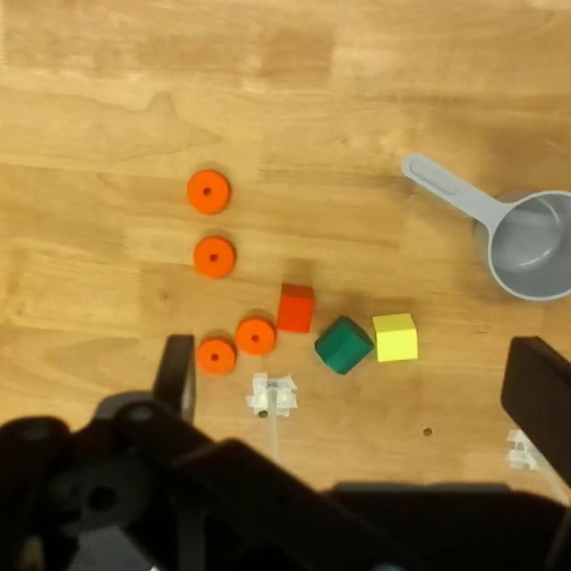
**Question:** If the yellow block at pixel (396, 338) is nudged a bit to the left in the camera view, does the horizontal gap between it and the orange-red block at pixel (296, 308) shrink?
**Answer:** yes

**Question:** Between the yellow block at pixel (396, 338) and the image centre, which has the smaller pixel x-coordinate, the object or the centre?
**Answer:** the centre

